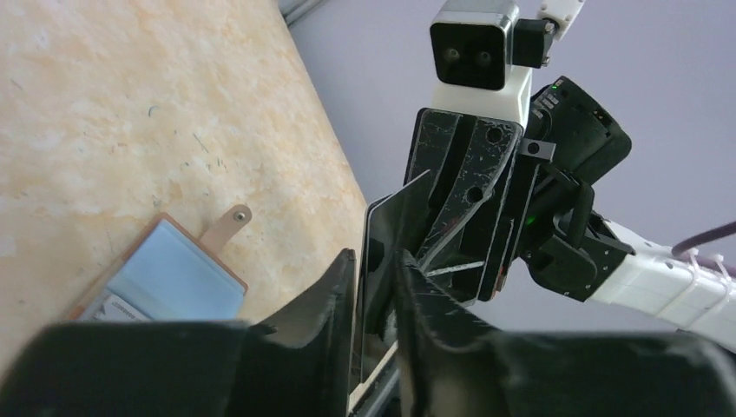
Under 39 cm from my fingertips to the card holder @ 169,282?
yes
